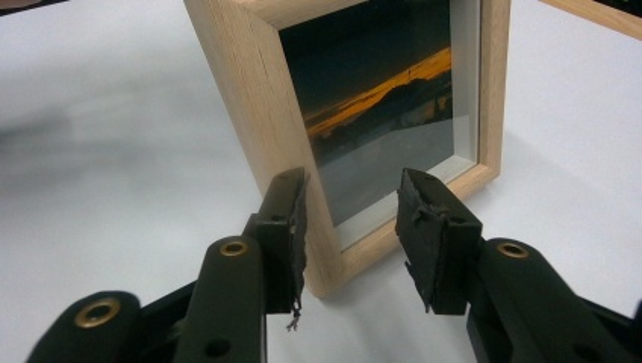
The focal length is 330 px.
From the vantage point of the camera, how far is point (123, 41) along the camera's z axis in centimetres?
29.1

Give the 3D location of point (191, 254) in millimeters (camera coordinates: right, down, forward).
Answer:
(-64, 37, 164)

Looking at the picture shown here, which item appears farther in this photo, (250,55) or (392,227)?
(392,227)

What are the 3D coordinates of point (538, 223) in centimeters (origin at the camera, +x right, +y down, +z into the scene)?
(11.5, 2.2, 17.2)

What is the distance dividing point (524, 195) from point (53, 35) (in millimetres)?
402

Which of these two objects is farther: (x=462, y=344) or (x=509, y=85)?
(x=509, y=85)

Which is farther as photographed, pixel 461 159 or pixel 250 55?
pixel 461 159

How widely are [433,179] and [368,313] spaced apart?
0.078 meters

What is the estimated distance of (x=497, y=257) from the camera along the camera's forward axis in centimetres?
6.6

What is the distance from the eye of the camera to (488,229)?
0.171 m

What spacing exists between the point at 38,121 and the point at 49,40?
119mm

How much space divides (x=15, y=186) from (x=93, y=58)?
135 mm

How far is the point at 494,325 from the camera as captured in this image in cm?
6.5

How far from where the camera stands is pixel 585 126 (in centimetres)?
21.7

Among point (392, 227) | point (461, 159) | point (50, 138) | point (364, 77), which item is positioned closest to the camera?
point (364, 77)

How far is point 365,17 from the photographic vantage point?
4.31 inches

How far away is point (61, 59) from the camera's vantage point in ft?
0.899

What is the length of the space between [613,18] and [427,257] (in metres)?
0.429

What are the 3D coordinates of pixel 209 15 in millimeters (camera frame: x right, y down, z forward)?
(-26, -40, 78)

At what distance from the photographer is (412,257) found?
0.090 m

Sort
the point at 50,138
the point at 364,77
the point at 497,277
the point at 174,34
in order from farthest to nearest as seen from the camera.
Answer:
the point at 174,34 → the point at 50,138 → the point at 364,77 → the point at 497,277

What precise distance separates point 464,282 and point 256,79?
71 millimetres

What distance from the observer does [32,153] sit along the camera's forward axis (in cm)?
20.8
